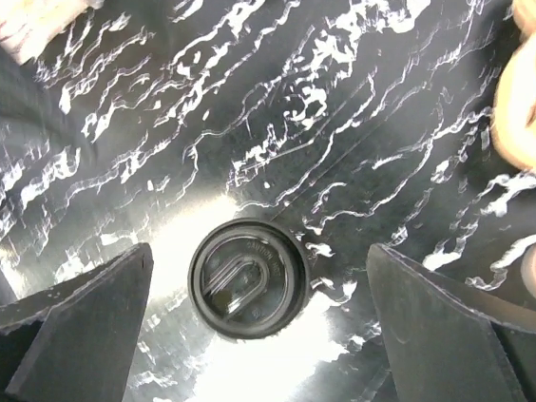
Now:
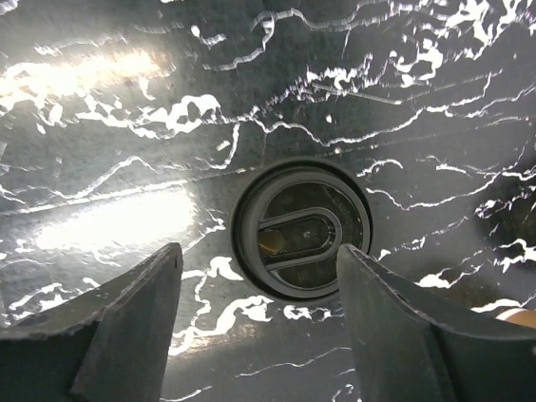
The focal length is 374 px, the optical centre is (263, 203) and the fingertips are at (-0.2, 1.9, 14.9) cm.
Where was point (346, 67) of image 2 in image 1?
[258, 143]
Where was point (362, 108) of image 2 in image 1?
[286, 163]
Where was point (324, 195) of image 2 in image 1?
[240, 245]
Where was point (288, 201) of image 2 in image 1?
[216, 264]
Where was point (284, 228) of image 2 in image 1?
[229, 283]
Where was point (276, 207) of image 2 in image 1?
[209, 272]
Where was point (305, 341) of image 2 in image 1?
[357, 376]
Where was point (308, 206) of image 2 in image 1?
[231, 259]
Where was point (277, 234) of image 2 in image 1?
[224, 291]
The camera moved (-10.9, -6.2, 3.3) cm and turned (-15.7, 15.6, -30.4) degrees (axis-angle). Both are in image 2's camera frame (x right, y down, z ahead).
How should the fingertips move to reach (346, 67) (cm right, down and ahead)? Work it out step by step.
Same point in image 1: (258, 143)
Lens distortion: small
With the camera's turn undone = (258, 143) rotated by (15.7, -15.6, 30.4) degrees = (217, 9)
Disparity in x = 217 - 346 = -129 px
Pixels from centre = 217 - 263 = -46 px
Depth = (focal length × move right - pixels from centre × move ahead) / disparity = (374 × (-10.9) - (-46) × 3.3) / (-129) = (-4076.6 - (-151.8)) / (-129) = -3924.8 / (-129) = 30.4 cm
Right of the camera = (x - centre x) × depth / focal length = (346 - 263) × 30.4 / 374 = 6.7 cm
Down from the camera = (y - centre y) × depth / focal length = (67 - 203) × 30.4 / 374 = -11.1 cm
From the fingertips = (right, down, depth) - fingertips = (6.7, -11.1, 30.4) - (-0.2, 1.9, 14.9) = (6.9, -13.0, 15.5) cm
Between the fingers? no
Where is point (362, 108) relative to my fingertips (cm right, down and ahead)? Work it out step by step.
Same point in image 1: (286, 163)
Lens distortion: small
With the camera's turn undone = (286, 163) rotated by (15.7, -15.6, 30.4) degrees = (233, 48)
Disparity in x = 233 - 362 = -129 px
Pixels from centre = 233 - 263 = -30 px
Depth = (focal length × move right - pixels from centre × move ahead) / disparity = (374 × (-10.9) - (-30) × 3.3) / (-129) = (-4076.6 - (-99)) / (-129) = -3977.6 / (-129) = 30.8 cm
Right of the camera = (x - centre x) × depth / focal length = (362 - 263) × 30.8 / 374 = 8.2 cm
Down from the camera = (y - centre y) × depth / focal length = (108 - 203) × 30.8 / 374 = -7.8 cm
From the fingertips = (right, down, depth) - fingertips = (8.2, -7.8, 30.8) - (-0.2, 1.9, 14.9) = (8.4, -9.7, 15.9) cm
Between the fingers? no
